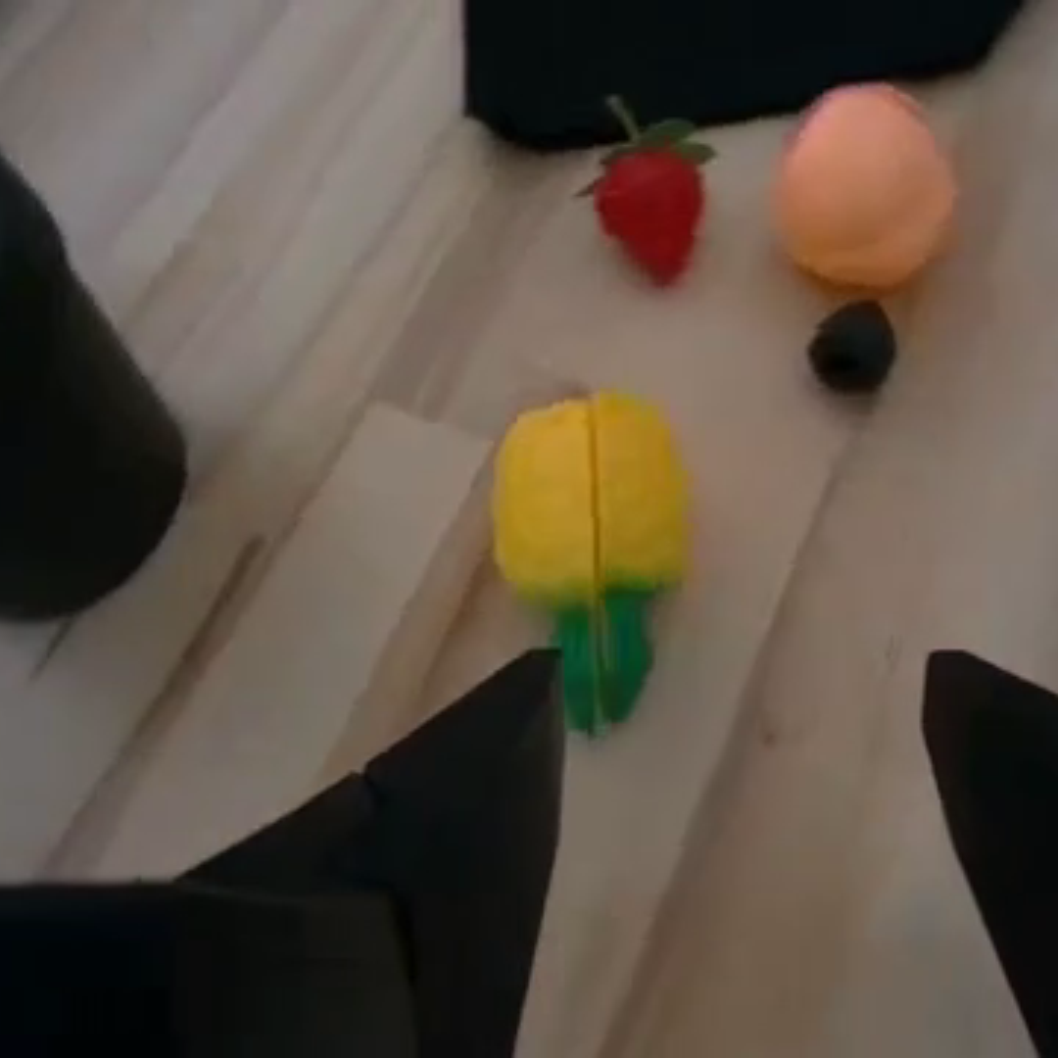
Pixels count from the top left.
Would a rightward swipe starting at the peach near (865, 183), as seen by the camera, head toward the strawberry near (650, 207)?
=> no
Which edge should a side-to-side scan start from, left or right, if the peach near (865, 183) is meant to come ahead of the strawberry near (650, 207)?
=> right
